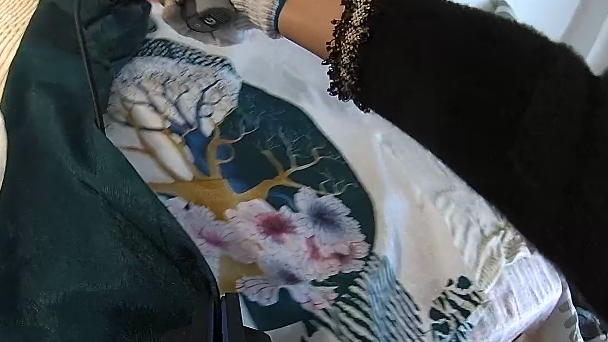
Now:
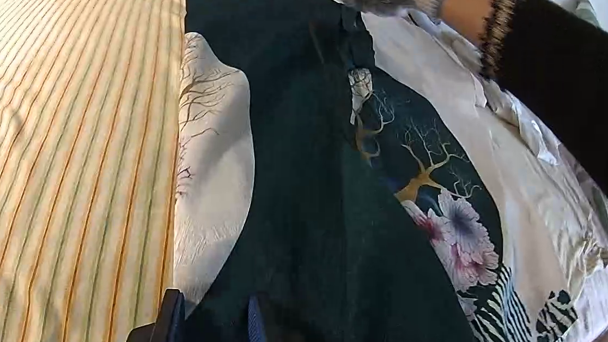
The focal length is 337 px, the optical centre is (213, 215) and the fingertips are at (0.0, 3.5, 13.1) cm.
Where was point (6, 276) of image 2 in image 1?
out of view
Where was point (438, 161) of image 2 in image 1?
[303, 164]
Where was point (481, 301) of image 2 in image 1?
[342, 288]
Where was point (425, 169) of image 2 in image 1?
[284, 171]
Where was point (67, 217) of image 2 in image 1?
out of view
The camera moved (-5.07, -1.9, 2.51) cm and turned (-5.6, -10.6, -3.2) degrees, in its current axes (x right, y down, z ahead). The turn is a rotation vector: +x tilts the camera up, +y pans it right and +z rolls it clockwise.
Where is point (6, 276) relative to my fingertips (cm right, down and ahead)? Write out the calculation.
Match in image 1: out of view, so can't triangulate
Depth ≈ 11.7 cm
Right of the camera ≈ -8.5 cm
Down from the camera ≈ 2.5 cm
Offset = (right, down, depth) − fingertips = (-8.5, 2.5, 11.7) − (0.0, 3.5, 13.1) = (-8.5, -1.0, -1.4) cm
Would the fingertips close on that exact spot? no
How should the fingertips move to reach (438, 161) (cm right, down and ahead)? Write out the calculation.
Match in image 1: (303, 164)
Lens distortion: too large to triangulate
Depth ≈ 21.5 cm
Right of the camera ≈ 17.4 cm
Down from the camera ≈ -4.2 cm
Offset = (right, down, depth) − fingertips = (17.4, -4.2, 21.5) − (0.0, 3.5, 13.1) = (17.4, -7.7, 8.4) cm
Would the fingertips close on that exact spot? no
